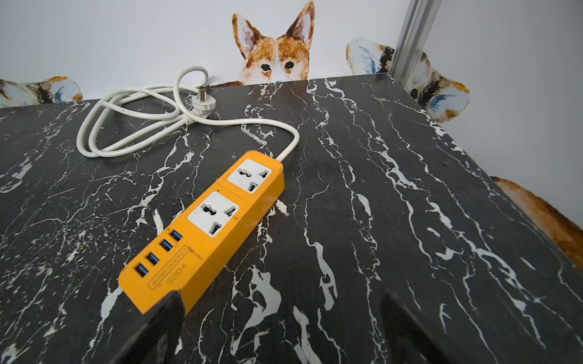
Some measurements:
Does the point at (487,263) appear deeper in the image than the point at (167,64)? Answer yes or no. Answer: No
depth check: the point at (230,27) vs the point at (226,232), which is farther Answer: The point at (230,27) is further away.
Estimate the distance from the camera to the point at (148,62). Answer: It's roughly 38.8 cm from the lens.
